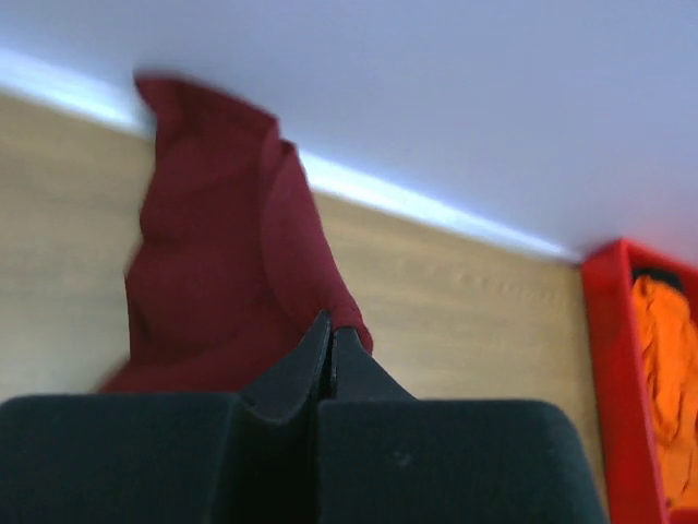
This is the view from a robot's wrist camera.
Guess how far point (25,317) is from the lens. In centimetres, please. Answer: 32.2cm
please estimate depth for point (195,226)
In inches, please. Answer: 15.0in
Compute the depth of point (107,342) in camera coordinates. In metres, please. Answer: 0.345m
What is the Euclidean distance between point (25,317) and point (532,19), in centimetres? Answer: 43.8cm
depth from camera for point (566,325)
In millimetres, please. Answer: 636mm
